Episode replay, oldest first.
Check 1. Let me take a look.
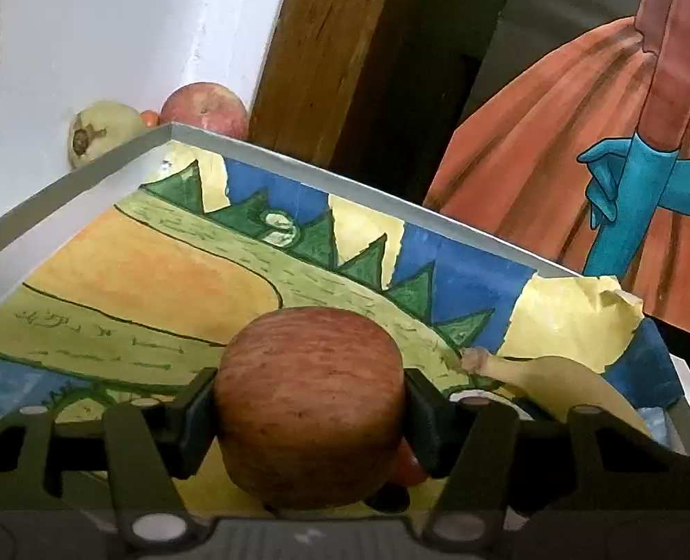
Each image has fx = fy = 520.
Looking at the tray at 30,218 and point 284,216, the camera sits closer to the tray at 30,218.
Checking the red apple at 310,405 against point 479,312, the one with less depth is the red apple at 310,405.
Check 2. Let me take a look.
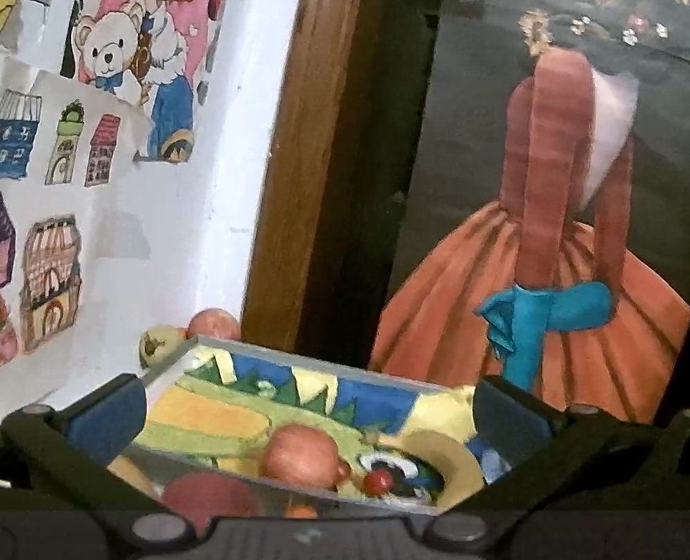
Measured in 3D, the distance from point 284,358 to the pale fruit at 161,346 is 0.14 meters.
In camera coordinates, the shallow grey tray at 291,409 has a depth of 0.53 meters.
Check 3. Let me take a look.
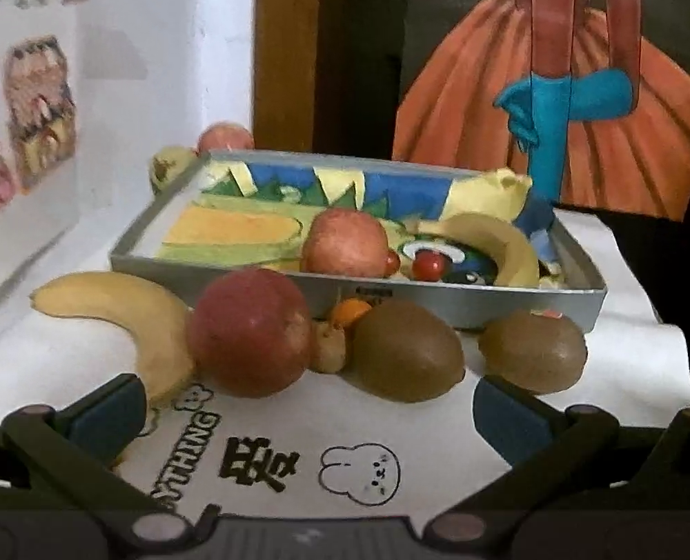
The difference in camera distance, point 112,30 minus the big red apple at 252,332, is 0.13 meters.
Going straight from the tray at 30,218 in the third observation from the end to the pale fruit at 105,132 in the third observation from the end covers 0.10 meters.
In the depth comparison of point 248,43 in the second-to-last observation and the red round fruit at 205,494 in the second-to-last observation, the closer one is the red round fruit at 205,494 in the second-to-last observation.
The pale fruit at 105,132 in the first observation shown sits 0.28 meters from the camera.
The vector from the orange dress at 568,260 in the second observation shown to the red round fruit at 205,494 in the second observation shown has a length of 0.75 meters.
